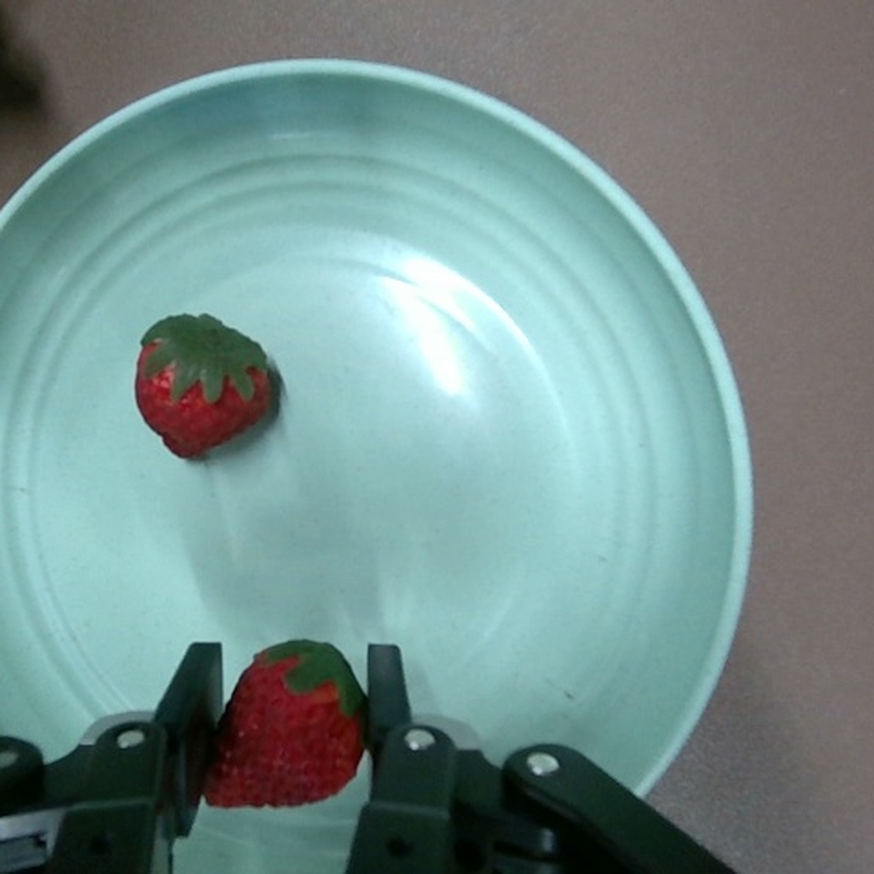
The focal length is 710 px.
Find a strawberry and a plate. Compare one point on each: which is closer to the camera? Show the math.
Strawberry: at (288, 741), depth ≈ 13.6 cm
Plate: at (496, 481), depth ≈ 17.2 cm
Comparison: 13.6 < 17.2
Closer to the camera: strawberry
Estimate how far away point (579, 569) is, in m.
0.17
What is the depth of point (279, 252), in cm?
18.0
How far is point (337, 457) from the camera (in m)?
0.18
